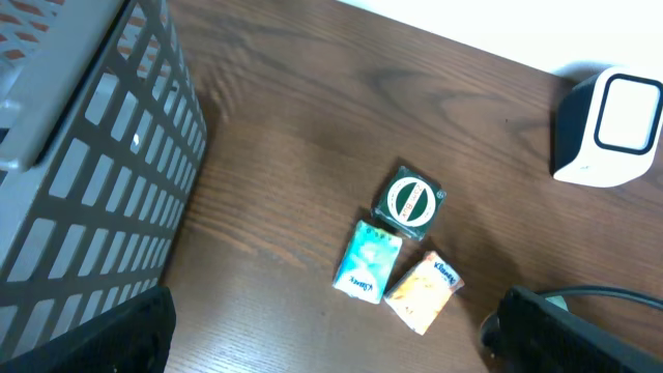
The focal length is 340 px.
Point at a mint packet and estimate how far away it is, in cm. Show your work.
Position in the image: (374, 247)
Endpoints: (354, 296), (381, 229)
Apparent span = sqrt((381 - 354)^2 + (296 - 229)^2) = 72 px
Real span: about 7.6 cm
Depth = focal length * real span / apparent span = 340 * 7.6 / 72 = 35.9 cm
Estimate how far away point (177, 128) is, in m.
0.274
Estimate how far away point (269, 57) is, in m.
0.430
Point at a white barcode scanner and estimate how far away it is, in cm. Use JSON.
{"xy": [608, 112], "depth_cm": 37.1}
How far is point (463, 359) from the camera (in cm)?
37.0
